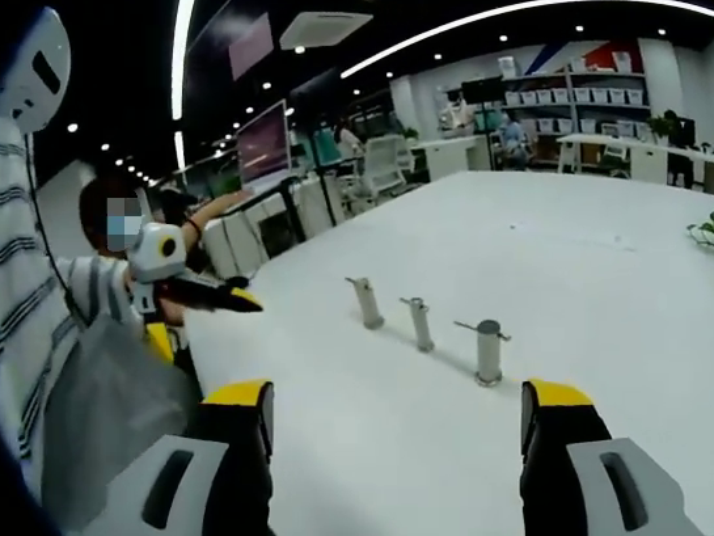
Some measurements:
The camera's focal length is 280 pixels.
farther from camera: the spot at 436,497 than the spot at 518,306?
No.
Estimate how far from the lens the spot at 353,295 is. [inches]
17.0 in.
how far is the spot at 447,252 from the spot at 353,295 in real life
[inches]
7.3 in.
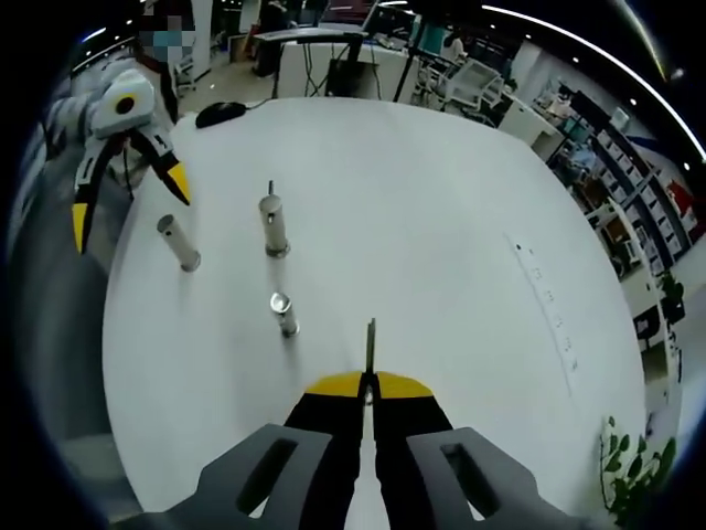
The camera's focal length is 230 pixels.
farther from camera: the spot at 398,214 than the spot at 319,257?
Yes.
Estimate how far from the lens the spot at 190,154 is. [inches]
10.9 in.
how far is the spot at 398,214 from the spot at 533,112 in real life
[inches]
137.7 in.
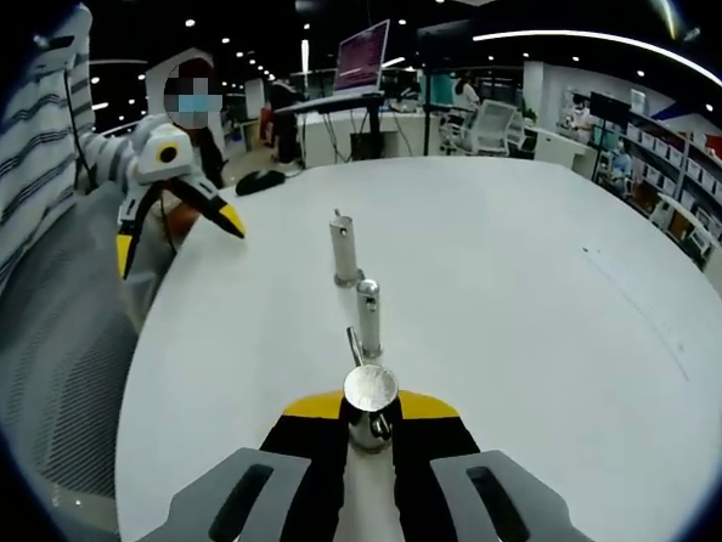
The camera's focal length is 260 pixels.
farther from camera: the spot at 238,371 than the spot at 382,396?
Yes.
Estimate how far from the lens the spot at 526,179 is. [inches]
20.6 in.
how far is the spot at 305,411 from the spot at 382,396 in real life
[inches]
1.2 in.
